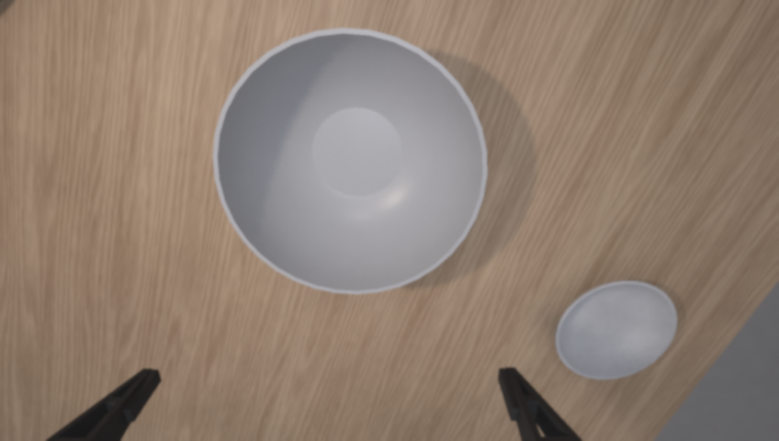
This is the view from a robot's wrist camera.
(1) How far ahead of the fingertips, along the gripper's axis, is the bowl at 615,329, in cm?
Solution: About 24.0 centimeters.
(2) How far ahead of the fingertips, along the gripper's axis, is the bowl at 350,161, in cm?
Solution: About 24.2 centimeters.
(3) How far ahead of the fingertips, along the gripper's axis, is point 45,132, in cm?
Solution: About 24.4 centimeters.
